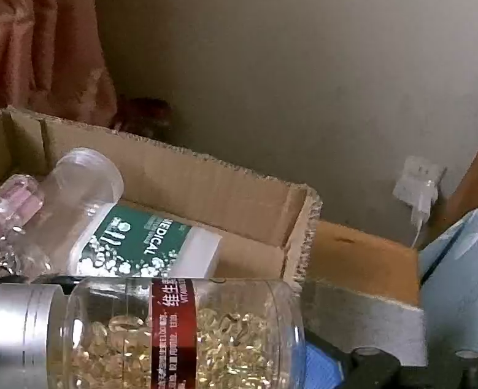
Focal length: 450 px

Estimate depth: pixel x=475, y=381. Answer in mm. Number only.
81
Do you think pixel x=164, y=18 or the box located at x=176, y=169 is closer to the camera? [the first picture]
box located at x=176, y=169
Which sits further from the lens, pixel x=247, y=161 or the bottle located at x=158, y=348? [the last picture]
pixel x=247, y=161
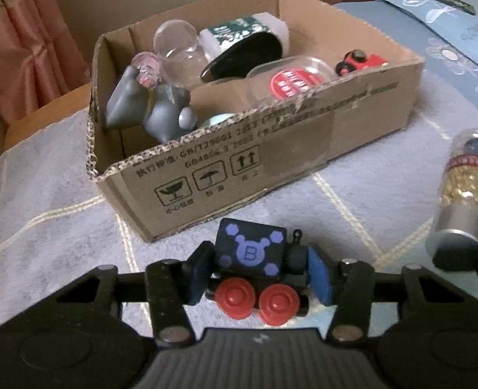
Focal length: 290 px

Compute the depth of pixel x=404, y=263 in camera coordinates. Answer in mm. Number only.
174
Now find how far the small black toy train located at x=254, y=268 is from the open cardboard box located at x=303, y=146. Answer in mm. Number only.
94
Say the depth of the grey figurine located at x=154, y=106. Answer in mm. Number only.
194
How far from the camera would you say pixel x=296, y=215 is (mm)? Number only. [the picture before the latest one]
329
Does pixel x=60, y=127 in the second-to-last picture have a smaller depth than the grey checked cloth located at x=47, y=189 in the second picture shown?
No.
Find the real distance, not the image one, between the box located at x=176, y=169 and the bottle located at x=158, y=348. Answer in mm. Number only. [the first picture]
228
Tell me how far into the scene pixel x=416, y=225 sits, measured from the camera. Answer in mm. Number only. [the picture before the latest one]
869
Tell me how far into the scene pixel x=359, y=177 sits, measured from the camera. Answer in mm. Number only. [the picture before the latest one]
942
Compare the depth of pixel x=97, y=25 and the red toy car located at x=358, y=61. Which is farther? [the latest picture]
pixel x=97, y=25
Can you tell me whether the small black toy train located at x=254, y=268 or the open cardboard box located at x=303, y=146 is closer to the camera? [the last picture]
small black toy train
